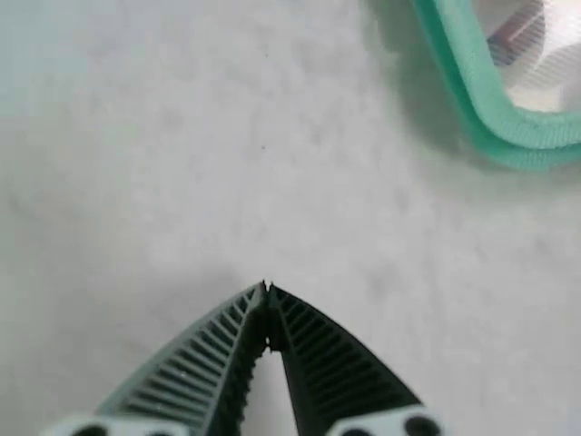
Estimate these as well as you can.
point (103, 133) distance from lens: 15.5 centimeters
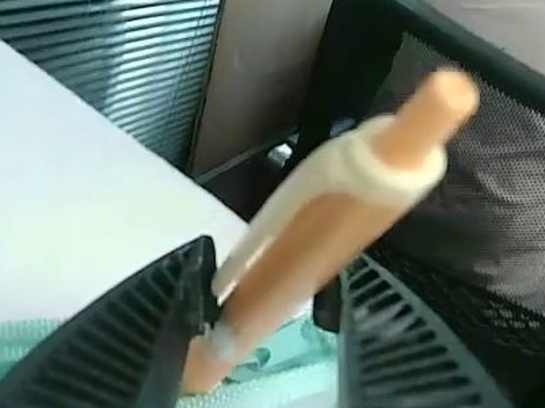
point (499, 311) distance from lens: 76.6 centimeters
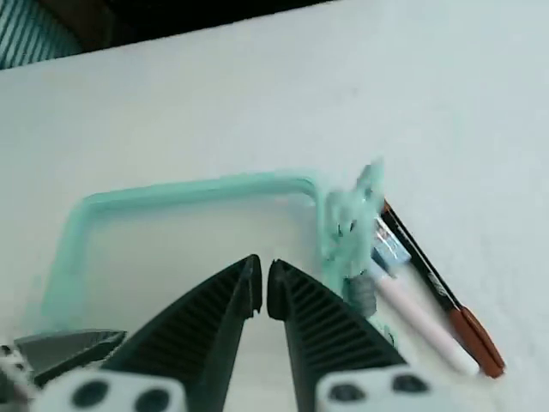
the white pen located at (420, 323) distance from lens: 24.3 centimeters
